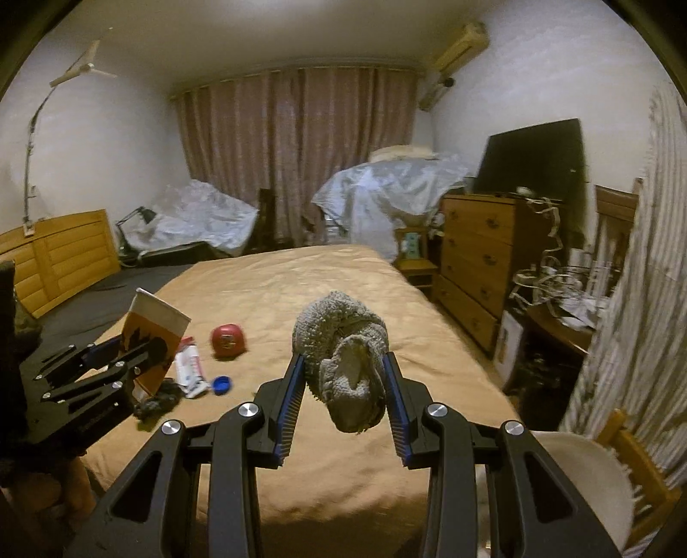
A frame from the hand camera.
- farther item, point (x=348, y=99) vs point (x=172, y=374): point (x=348, y=99)
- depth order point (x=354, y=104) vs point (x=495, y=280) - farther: point (x=354, y=104)
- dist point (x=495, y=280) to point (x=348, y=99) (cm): 234
